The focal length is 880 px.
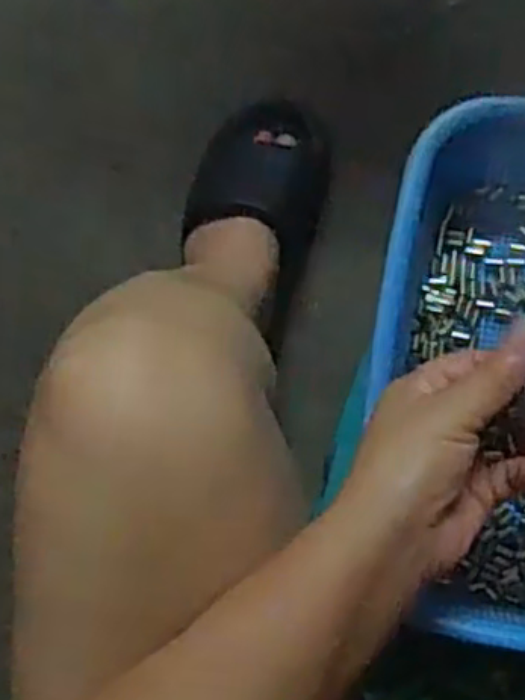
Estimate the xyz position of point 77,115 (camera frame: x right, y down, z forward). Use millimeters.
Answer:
(-161, -203, 892)

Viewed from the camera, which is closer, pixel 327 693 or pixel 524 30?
pixel 327 693

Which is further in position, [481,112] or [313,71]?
[313,71]

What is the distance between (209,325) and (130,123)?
523 millimetres

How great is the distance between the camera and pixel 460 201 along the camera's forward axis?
0.549 meters

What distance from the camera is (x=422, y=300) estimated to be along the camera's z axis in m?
0.540

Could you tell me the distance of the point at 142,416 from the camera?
1.226 ft

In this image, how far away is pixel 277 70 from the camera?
3.031 feet

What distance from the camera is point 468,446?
1.221 ft

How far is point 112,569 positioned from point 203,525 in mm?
42

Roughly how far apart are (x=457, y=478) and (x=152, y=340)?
0.473 feet

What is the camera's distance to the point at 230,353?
420mm

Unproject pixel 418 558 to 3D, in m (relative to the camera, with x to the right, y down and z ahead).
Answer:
(0.066, 0.089, 0.367)

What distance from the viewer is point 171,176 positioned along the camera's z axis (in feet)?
2.989

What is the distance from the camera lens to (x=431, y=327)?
53.7cm

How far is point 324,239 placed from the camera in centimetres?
91.3

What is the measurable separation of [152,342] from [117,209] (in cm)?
53.0

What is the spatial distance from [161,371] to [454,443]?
0.128 m

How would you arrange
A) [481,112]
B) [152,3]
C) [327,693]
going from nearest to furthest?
1. [327,693]
2. [481,112]
3. [152,3]

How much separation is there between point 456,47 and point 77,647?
750 millimetres

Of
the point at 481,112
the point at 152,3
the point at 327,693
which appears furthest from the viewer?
the point at 152,3

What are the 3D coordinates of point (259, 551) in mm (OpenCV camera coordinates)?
(-2, 90, 392)
